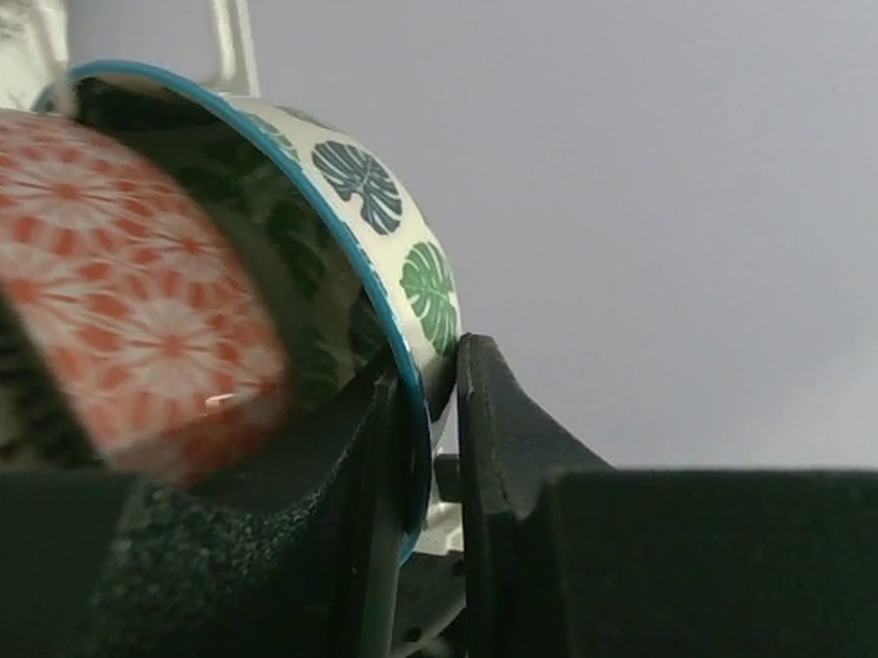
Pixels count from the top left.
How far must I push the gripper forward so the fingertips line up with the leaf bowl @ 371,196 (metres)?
0.005 metres.
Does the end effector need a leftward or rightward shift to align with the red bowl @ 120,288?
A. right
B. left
B
